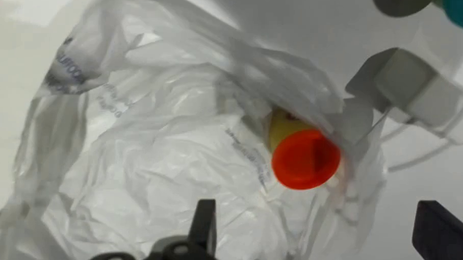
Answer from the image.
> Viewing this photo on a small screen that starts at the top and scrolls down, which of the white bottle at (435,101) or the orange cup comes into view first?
the white bottle
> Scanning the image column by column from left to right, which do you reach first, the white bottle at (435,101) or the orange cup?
the orange cup
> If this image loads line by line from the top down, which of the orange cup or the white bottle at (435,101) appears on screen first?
the white bottle
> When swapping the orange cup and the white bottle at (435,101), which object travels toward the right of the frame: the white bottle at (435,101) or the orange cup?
the orange cup
